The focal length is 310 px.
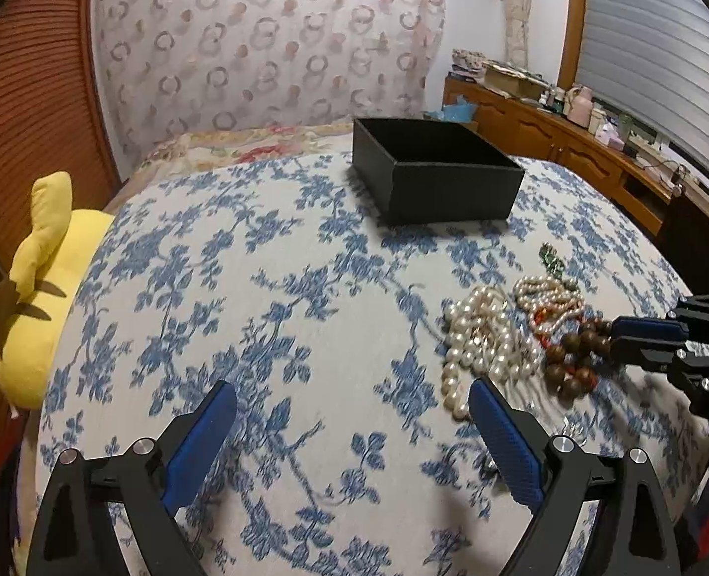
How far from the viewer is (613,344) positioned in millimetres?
135

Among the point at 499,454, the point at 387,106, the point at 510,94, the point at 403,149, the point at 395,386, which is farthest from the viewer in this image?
the point at 387,106

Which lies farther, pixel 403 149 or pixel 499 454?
pixel 403 149

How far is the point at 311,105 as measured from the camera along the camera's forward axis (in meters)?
1.807

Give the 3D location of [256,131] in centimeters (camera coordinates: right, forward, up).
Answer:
(-45.8, 125.0, 73.9)

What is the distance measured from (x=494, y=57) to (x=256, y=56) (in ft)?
5.587

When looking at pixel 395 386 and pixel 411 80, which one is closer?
pixel 395 386

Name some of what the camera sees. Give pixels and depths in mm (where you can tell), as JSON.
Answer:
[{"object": "yellow plush toy", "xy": [41, 283]}, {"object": "patterned pillow", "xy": [265, 44], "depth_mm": 1409}, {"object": "cluttered wooden dresser", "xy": [578, 144], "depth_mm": 1052}, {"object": "black box", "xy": [454, 193], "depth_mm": 231}, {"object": "wooden beads", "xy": [578, 352], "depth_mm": 151}, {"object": "pearls", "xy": [473, 342], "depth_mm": 160}]

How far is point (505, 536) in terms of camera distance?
0.093 metres

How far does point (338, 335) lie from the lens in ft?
0.559

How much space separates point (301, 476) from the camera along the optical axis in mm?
116

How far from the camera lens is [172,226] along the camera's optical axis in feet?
0.793

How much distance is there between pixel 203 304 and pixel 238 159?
1.051 meters

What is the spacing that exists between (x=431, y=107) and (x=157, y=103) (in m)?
1.975

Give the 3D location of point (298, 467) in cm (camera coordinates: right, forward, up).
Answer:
(-2.5, 11.9, -8.0)

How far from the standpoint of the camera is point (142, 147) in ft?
5.169

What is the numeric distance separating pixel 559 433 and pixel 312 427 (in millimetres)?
135

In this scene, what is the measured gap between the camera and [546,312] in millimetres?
182
